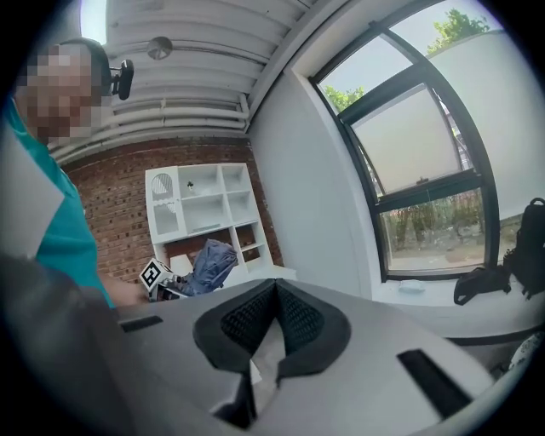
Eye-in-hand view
Of the two, the point at (x=360, y=177) and the point at (x=286, y=182), the one nearest the camera is the point at (x=360, y=177).
Of the point at (x=328, y=187) and the point at (x=220, y=134), the one nearer the lens is the point at (x=328, y=187).
The vector from the point at (x=169, y=154) to the point at (x=360, y=177) has a length of 200 cm.
The point at (x=244, y=243) lies at roughly 147 cm from the camera.
Of the point at (x=169, y=154) and the point at (x=341, y=242), the one in front from the camera's view is the point at (x=341, y=242).
